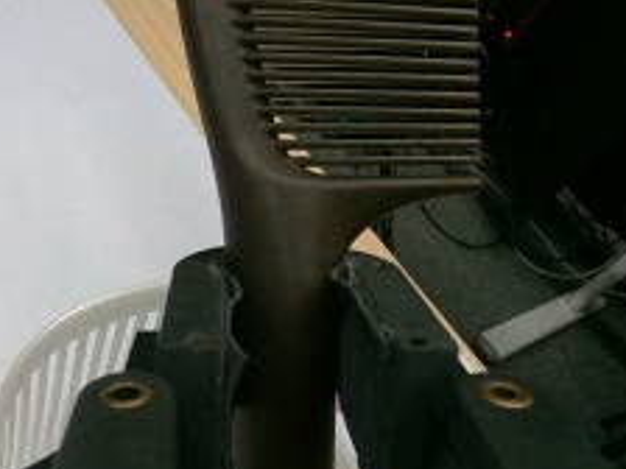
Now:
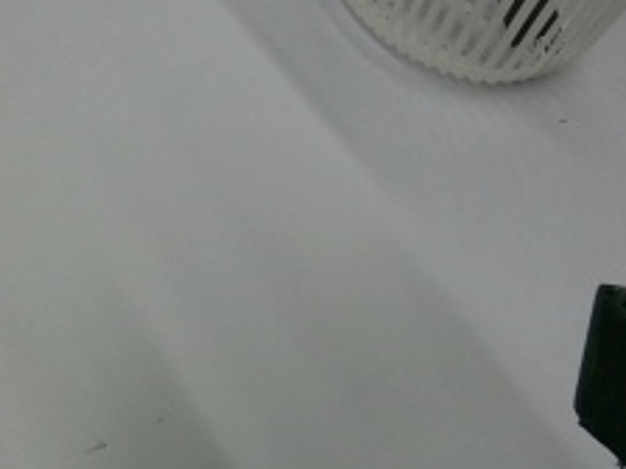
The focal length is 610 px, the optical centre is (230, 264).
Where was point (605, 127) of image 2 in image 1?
out of view
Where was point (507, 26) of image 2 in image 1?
out of view
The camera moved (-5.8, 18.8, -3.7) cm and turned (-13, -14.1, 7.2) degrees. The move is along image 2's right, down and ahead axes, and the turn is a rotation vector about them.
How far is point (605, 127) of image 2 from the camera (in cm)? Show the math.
In image 1: out of view, so can't triangulate
Depth ≈ 24.1 cm
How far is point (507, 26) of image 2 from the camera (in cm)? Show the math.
In image 1: out of view, so can't triangulate
Depth ≈ 21.9 cm
